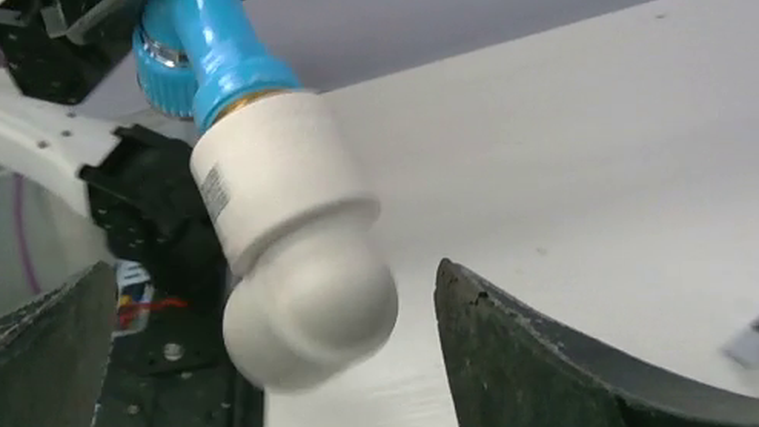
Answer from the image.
Work out how far the gripper fingertips are from the blue faucet at (202, 56). Roughly is fine. Don't use digits.
Two inches
How far is the white elbow fitting at (311, 312) from the end effector fingertips? Roughly is fine. Don't use digits.
One inch
